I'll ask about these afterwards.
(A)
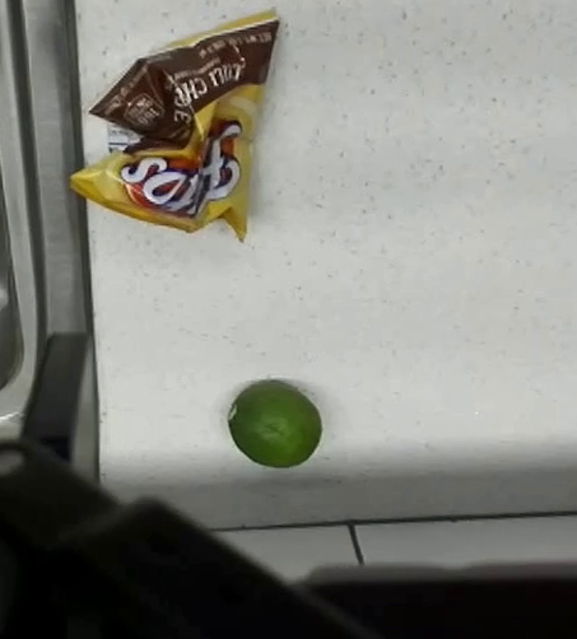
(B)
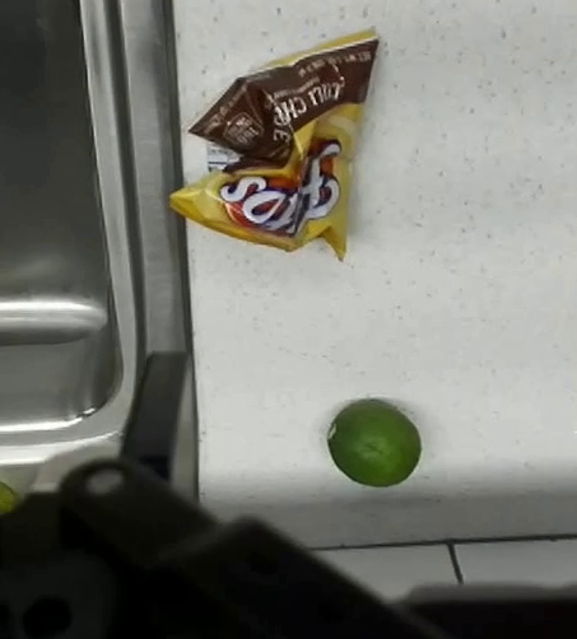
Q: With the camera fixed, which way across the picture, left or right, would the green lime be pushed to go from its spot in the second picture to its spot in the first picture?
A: Left.
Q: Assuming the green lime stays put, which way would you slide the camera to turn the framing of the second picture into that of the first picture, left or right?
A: Right.
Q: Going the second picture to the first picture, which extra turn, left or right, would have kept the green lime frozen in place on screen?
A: Left.
